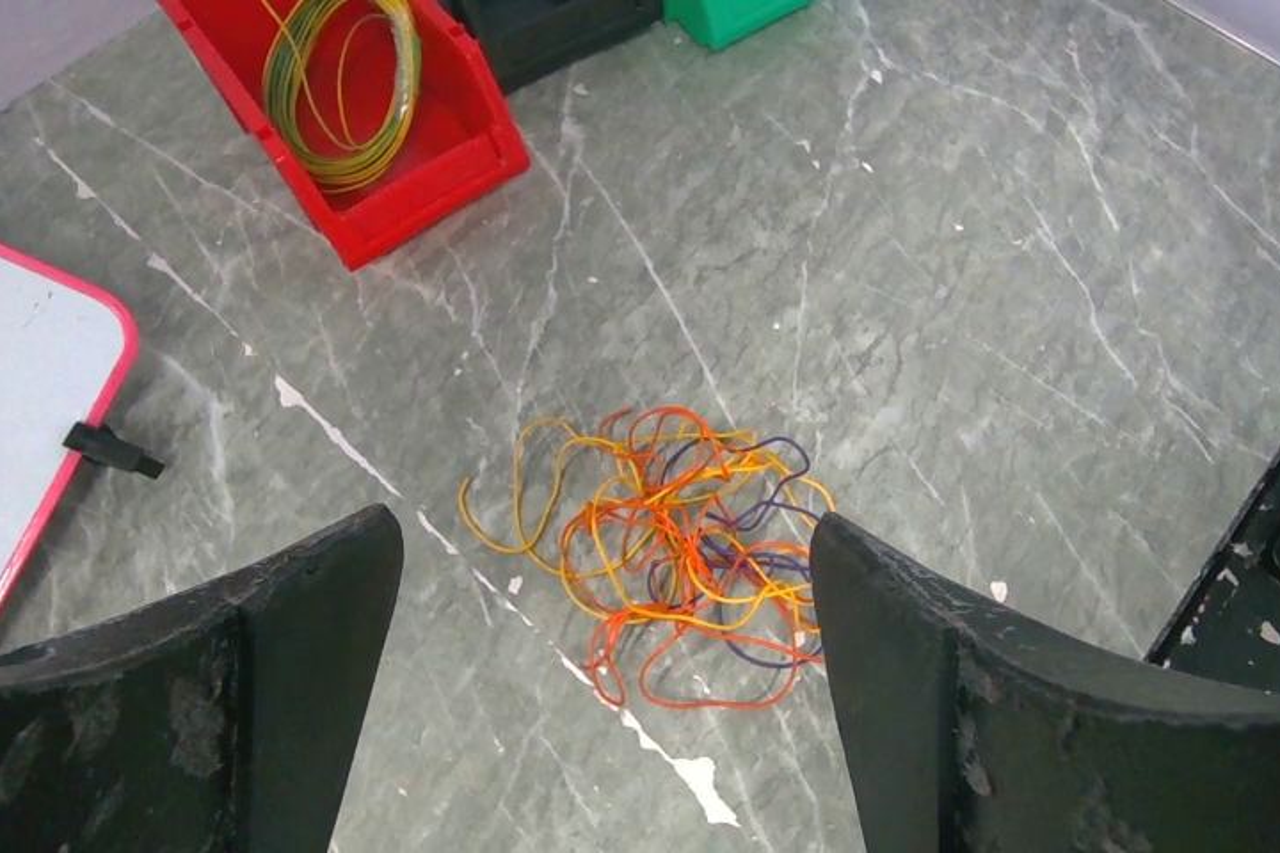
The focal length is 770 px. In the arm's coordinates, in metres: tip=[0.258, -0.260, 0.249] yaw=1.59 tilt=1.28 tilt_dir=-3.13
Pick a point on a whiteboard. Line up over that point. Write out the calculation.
Whiteboard: at (11, 342)
Going straight down, the gripper lands at: (609, 654)
Gap right in the picture ≈ -0.274 m
Gap up in the picture ≈ 0.123 m
Picture right, in the arm's axes = (cos(yaw), sin(yaw)) = (cos(1.59), sin(1.59)) = (-0.019, 1.000)
Picture up, in the arm's axes = (-sin(yaw), cos(yaw)) = (-1.000, -0.019)
Move = gap right * picture right + gap up * picture up = -0.274 * (-0.019, 1.000) + 0.123 * (-1.000, -0.019) = (-0.118, -0.276) m
Goal = tip + move = (0.258, -0.260) + (-0.118, -0.276) = (0.140, -0.536) m
Distance to move = sqrt((-0.118)^2 + (-0.276)^2) = 0.300 m
Lined up already (within 0.02 m)? 0.300 >= 0.02, so no
